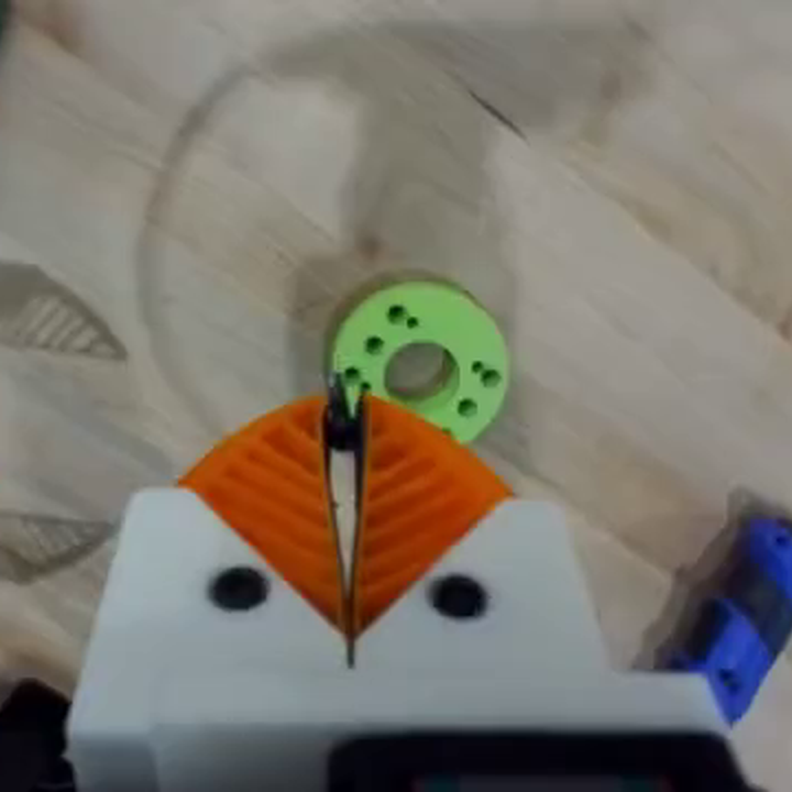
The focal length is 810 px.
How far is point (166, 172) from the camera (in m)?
0.384
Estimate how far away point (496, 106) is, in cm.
37.6
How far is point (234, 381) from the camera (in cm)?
41.9
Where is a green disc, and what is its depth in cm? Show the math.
Pixel: (419, 361)
Opposite edges: (341, 322), (507, 382)
Apparent size = sqrt((507 - 341)^2 + (382 - 322)^2) = 177 px
Actual size: about 8.8 cm
Depth = focal length * actual size / apparent size = 810 * 8.8 / 177 = 40.3 cm
